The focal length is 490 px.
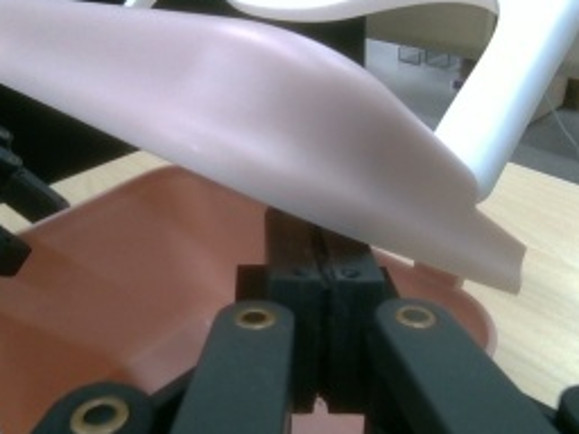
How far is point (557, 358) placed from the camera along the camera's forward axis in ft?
1.036

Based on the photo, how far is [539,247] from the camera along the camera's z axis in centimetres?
40.4

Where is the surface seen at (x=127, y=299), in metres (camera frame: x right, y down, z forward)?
(-0.103, 0.053, 0.308)

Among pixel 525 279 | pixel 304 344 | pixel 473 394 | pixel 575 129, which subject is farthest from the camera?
pixel 575 129

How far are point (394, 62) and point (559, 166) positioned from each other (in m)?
1.223

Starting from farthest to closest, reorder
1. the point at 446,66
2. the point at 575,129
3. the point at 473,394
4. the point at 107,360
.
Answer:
the point at 446,66 → the point at 575,129 → the point at 107,360 → the point at 473,394

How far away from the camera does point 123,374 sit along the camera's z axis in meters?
0.312

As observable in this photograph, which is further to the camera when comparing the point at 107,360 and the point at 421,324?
the point at 107,360

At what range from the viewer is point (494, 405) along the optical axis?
0.183 feet

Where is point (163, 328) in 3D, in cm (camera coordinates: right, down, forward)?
(-8.6, 7.6, 33.2)

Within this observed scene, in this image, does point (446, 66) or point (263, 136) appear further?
point (446, 66)

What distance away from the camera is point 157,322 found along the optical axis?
0.328m

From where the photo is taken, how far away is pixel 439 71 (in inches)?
95.83

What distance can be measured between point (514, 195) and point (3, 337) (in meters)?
0.426

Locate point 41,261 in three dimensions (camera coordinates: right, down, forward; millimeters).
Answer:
(-137, 24, 263)

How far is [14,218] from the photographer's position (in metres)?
0.491

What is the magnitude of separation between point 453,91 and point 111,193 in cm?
216.3

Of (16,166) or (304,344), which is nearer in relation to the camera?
(304,344)

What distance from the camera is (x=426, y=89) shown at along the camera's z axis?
7.430 feet

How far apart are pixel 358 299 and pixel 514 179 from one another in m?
0.459

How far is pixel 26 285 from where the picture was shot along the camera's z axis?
0.258 metres

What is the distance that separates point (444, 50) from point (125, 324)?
5.427ft

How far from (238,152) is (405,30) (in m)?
1.859
